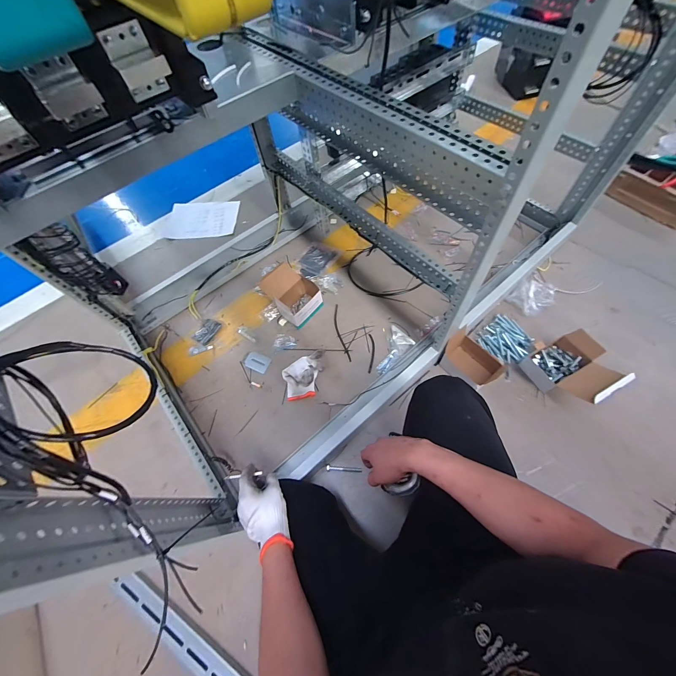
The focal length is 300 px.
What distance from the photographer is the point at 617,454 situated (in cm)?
79.3

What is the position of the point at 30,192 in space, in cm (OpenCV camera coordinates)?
(-46.8, -22.2, 46.5)

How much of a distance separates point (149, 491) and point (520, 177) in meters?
1.02

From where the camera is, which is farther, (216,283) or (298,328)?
(216,283)

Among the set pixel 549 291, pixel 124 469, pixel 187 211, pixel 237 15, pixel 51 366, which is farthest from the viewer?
pixel 187 211

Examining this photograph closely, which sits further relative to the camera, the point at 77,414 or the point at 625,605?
the point at 77,414

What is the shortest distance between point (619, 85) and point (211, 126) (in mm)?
1010

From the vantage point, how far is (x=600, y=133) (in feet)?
2.80

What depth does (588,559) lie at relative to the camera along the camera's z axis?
325 millimetres

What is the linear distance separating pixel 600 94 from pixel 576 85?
30.60 inches

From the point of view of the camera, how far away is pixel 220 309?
107.7 cm

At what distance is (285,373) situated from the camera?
0.92m

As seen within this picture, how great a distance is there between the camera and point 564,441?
80.3 cm

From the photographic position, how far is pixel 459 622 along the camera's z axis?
324 millimetres

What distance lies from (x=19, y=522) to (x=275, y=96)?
754mm

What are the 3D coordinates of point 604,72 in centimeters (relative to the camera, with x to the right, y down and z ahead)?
(68.3, -68.3, 75.5)

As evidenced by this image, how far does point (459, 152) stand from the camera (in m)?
0.43

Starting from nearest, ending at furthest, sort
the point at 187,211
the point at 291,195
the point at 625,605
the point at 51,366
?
the point at 625,605 → the point at 51,366 → the point at 291,195 → the point at 187,211

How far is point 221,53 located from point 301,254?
601mm

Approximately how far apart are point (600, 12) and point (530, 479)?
0.84 metres

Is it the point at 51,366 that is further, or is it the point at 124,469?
the point at 51,366

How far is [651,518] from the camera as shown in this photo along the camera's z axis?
28.04 inches

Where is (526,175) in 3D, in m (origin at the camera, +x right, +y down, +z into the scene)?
(0.239, -0.207, 0.376)
